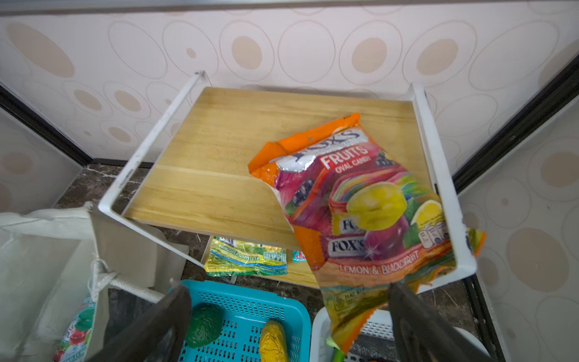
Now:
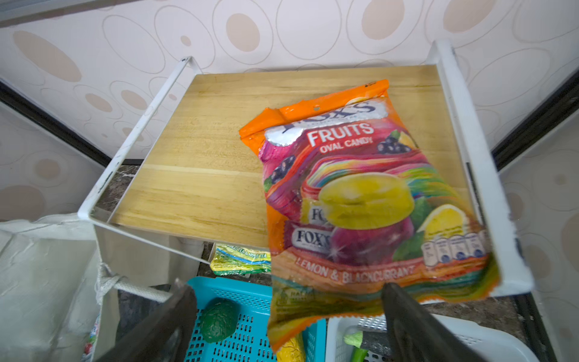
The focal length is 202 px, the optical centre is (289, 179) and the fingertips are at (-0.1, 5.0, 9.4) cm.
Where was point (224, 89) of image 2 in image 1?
[233, 103]
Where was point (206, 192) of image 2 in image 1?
[219, 193]
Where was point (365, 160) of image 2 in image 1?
[372, 174]
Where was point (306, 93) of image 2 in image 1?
[308, 114]
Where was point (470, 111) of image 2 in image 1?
[437, 141]
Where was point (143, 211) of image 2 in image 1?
[157, 207]
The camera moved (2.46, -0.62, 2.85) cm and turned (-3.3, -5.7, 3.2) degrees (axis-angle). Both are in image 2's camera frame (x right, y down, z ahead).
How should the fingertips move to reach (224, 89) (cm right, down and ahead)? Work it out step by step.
In image 1: (233, 103)
Lens distortion: small
With the camera's turn undone = (233, 103) rotated by (3.3, 5.7, -3.2) degrees = (249, 94)
Shift in x = 249 − 224 = 25 px
Pixels from centre = 249 − 289 = -40 px
Depth = (focal length × move right − pixels from centre × move ahead) ÷ shift = (202 × 2.46 − (-40) × 2.85) ÷ 25 = (496.92 − (-114)) ÷ 25 = 610.92 ÷ 25 = 24.4 cm
Right of the camera ≈ -7.8 cm
Down from the camera ≈ -10.2 cm
Offset = (right, down, depth) − fingertips = (-7.8, -10.2, 24.4) − (-0.1, 5.0, 9.4) = (-7.7, -15.2, 15.0) cm
Is that point where the fingertips would close? no
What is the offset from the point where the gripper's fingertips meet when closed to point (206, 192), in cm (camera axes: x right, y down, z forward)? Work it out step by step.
In image 1: (219, 193)
Lens distortion: small
With the camera's turn undone = (219, 193) rotated by (3.3, 5.7, -3.2) degrees = (242, 184)
Shift in x = 242 − 206 = 36 px
Pixels from centre = 242 − 289 = -47 px
Depth = (focal length × move right − pixels from centre × move ahead) ÷ shift = (202 × 2.46 − (-47) × 2.85) ÷ 36 = (496.92 − (-133.95)) ÷ 36 = 630.87 ÷ 36 = 17.5 cm
Right of the camera = (x − centre x) × depth ÷ focal length = (206 − 289) × 17.5 ÷ 202 = -7.2 cm
Down from the camera = (y − centre y) × depth ÷ focal length = (192 − 179) × 17.5 ÷ 202 = 1.1 cm
Offset = (right, down, depth) − fingertips = (-7.2, 1.1, 17.5) − (-0.1, 5.0, 9.4) = (-7.1, -3.9, 8.1) cm
Is that point where the fingertips would close? no
